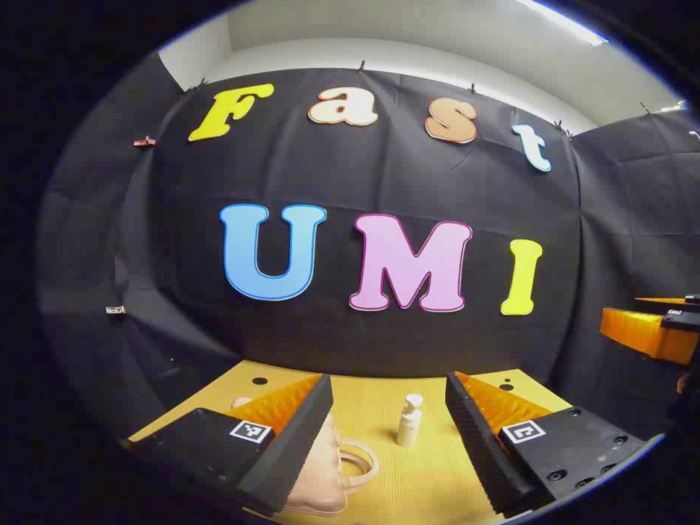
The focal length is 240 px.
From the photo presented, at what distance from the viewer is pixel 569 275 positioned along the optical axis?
688 mm

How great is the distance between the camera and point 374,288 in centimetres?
72.8

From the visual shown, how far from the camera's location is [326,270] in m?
0.744

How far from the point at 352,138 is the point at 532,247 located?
31.54 inches

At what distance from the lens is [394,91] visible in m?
0.762

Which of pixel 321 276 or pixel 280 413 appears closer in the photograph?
pixel 280 413

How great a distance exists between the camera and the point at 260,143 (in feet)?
2.512

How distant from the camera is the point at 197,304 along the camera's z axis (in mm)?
782

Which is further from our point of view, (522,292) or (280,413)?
(522,292)

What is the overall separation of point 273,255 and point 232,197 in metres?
0.297

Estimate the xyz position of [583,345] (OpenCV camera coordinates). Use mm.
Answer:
(994, 424, 611)

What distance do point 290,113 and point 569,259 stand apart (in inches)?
52.33

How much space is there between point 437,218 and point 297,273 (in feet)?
1.607

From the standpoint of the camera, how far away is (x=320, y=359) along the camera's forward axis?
30.28 inches

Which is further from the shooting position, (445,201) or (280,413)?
(445,201)

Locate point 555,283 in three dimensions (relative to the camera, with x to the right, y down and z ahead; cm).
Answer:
(80.3, 9.1, 69.5)

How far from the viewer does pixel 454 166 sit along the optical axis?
2.432 feet
